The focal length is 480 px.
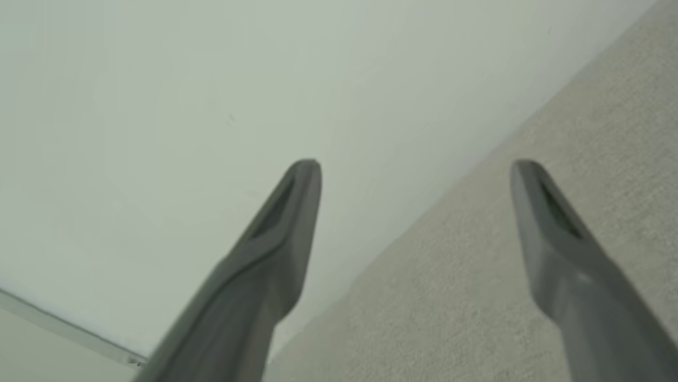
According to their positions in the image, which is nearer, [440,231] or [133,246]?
[440,231]

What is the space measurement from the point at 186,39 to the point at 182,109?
0.375 feet

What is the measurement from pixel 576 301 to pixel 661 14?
357 millimetres

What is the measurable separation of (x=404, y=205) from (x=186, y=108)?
1.190 ft

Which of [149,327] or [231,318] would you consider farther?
[149,327]

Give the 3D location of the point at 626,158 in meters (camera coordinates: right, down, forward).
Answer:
(0.176, -0.019, 0.270)

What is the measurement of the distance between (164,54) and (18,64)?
24.2 centimetres

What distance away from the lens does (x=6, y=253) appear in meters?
1.050

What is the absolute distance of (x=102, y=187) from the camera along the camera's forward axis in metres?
0.881

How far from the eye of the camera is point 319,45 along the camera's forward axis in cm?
63.2

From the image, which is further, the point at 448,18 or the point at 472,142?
the point at 472,142

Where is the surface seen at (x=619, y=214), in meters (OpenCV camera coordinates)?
(0.159, 0.014, 0.253)

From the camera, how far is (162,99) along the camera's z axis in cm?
74.2

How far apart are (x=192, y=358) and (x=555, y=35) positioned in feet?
1.975

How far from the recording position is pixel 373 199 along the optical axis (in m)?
0.771

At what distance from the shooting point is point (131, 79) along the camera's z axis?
0.732 metres

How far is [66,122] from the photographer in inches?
31.90

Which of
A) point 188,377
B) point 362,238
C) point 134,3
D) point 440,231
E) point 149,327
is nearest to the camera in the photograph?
point 188,377

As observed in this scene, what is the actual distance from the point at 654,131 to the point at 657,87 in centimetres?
4.0

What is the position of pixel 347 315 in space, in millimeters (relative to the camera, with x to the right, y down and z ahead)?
(11, 139, 553)

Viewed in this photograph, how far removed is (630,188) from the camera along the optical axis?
25.4 centimetres

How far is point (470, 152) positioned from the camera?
679 mm

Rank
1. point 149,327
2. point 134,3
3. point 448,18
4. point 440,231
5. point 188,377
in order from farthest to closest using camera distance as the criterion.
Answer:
1. point 149,327
2. point 134,3
3. point 448,18
4. point 440,231
5. point 188,377
